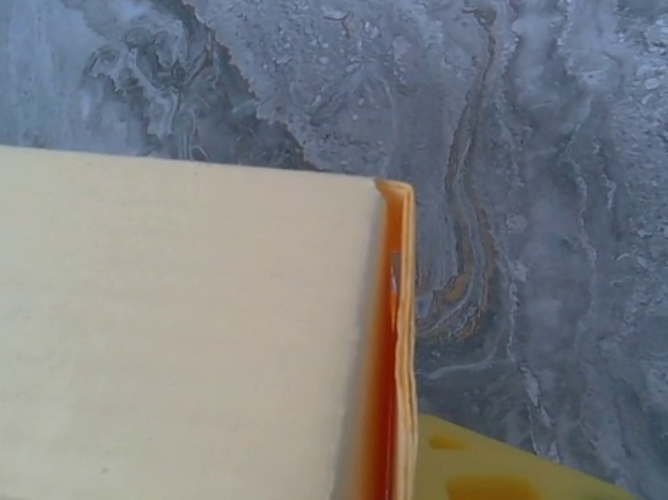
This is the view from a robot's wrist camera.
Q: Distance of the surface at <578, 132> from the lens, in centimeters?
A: 16.7 centimeters.
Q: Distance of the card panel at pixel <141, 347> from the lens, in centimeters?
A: 5.4 centimeters.
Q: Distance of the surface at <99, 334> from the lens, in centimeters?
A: 5.5 centimeters.
